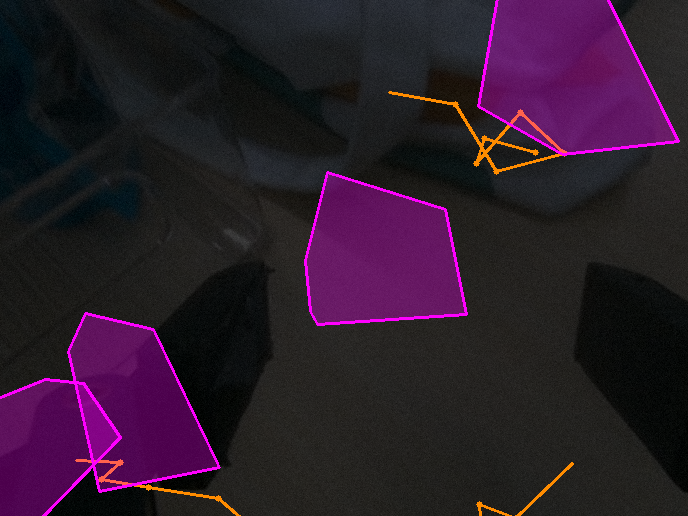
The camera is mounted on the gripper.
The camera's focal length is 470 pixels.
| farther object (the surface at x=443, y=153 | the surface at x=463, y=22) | The surface at x=443, y=153 |
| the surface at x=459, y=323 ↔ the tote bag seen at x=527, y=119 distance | 8.6cm |
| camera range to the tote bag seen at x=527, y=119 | 18.0cm |
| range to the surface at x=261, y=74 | 24.6cm |
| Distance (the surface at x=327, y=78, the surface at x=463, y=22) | 5.7cm |
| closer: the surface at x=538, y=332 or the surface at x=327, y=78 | The surface at x=538, y=332 |
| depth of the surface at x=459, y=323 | 17.1cm |
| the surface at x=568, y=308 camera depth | 16.9cm |
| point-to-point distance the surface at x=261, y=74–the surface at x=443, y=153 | 10.9cm |
